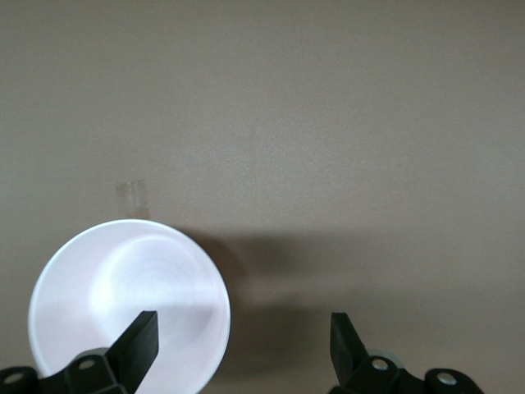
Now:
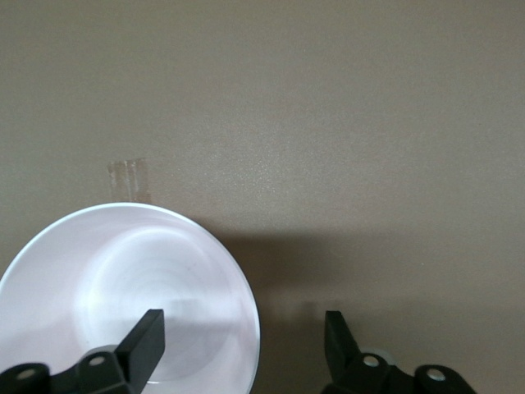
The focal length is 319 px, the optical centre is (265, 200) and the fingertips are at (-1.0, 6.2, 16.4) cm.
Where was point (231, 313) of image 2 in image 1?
[212, 302]
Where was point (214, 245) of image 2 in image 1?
[198, 250]
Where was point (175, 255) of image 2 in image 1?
[169, 257]
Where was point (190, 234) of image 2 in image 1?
[180, 241]
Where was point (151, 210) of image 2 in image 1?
[147, 224]
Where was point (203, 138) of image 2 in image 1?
[191, 164]
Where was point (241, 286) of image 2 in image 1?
[220, 282]
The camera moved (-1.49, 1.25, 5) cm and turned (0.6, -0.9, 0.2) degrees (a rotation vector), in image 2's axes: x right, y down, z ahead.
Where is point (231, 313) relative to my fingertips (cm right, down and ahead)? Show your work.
Same point in image 1: (212, 302)
Lens distortion: small
Without the rotation = (212, 302) rotated by (-0.6, 0.9, -0.2) degrees = (217, 306)
Parallax in x = 217 − 231 = -14 px
Pixels from centre = 217 − 265 = -48 px
Depth = (focal length × move right − pixels from centre × move ahead) ÷ parallax = (319 × (-1.49) − (-48) × 5) ÷ (-14) = (-475.31 − (-240)) ÷ (-14) = -235.31 ÷ (-14) = 16.8 cm
Right of the camera = (x − centre x) × depth ÷ focal length = (231 − 265) × 16.8 ÷ 319 = -1.8 cm
Down from the camera = (y − centre y) × depth ÷ focal length = (313 − 200) × 16.8 ÷ 319 = 6.0 cm
Offset = (right, down, depth) − fingertips = (-1.8, 6.0, 16.8) − (-1.0, 6.2, 16.4) = (-0.8, -0.2, 0.4) cm
Is that point where the fingertips would close? yes
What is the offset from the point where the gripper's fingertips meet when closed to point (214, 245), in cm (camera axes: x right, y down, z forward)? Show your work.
Same point in image 1: (198, 250)
Lens distortion: small
Without the rotation = (198, 250) rotated by (-0.6, 0.9, -0.2) degrees = (203, 253)
Parallax in x = 203 − 214 = -11 px
Pixels from centre = 203 − 265 = -62 px
Depth = (focal length × move right − pixels from centre × move ahead) ÷ parallax = (319 × (-1.49) − (-62) × 5) ÷ (-11) = (-475.31 − (-310)) ÷ (-11) = -165.31 ÷ (-11) = 15.0 cm
Right of the camera = (x − centre x) × depth ÷ focal length = (214 − 265) × 15.0 ÷ 319 = -2.4 cm
Down from the camera = (y − centre y) × depth ÷ focal length = (245 − 200) × 15.0 ÷ 319 = 2.1 cm
Offset = (right, down, depth) − fingertips = (-2.4, 2.1, 15.0) − (-1.0, 6.2, 16.4) = (-1.4, -4.1, -1.4) cm
Is that point where the fingertips would close? no
